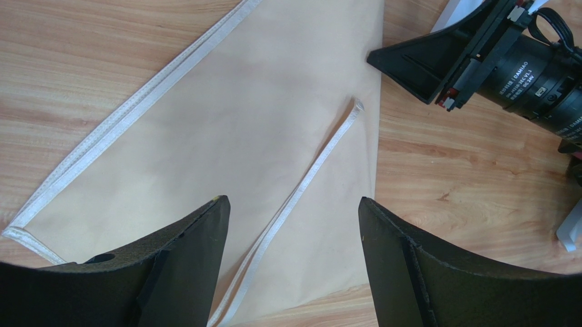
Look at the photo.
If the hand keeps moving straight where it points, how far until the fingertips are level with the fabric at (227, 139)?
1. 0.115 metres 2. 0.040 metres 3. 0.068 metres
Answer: 1
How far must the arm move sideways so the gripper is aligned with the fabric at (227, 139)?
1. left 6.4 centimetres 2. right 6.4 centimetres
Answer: 1
